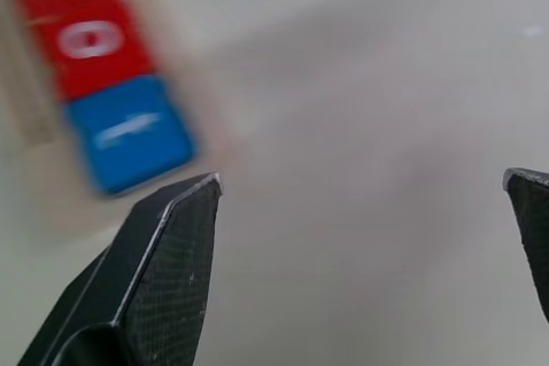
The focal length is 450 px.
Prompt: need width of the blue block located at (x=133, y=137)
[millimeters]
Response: ~30 millimeters

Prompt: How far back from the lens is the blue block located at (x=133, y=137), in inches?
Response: ~5.6 inches

